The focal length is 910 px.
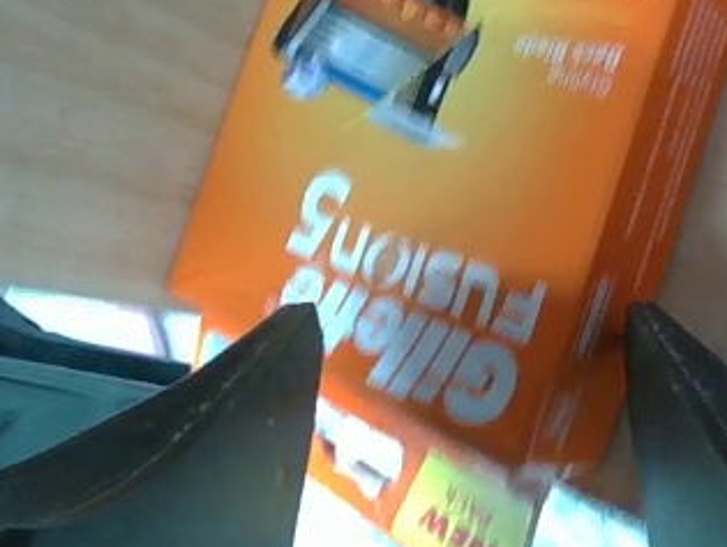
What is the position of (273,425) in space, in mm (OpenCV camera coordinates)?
(-12, 20, 125)

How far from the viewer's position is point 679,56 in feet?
0.458

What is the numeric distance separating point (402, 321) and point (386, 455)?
2.5 centimetres

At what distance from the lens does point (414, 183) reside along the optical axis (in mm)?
165

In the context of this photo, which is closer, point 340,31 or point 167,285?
point 340,31

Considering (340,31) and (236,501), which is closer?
(236,501)

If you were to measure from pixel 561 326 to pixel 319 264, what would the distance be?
0.181 feet

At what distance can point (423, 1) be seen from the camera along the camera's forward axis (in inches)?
6.74

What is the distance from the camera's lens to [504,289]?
0.148 meters

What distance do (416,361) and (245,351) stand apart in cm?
3.9

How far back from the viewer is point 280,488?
13.0 cm

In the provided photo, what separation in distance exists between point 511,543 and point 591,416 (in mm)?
24

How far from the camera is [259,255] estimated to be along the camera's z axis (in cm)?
19.0

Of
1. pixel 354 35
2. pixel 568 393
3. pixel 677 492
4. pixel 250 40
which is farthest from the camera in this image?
pixel 250 40

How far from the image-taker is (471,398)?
0.149 meters

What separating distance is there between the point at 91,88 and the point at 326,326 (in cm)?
6.6

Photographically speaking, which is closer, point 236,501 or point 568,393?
point 236,501

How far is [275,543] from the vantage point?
0.127 meters

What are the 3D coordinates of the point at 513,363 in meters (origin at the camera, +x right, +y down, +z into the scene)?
(0.024, 0.014, 0.145)

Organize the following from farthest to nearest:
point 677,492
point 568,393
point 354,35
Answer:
point 354,35 → point 568,393 → point 677,492

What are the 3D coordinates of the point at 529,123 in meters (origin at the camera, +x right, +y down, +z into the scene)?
(0.028, -0.025, 0.150)

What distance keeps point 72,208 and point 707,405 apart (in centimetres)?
13.6

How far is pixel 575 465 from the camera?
15.1 cm
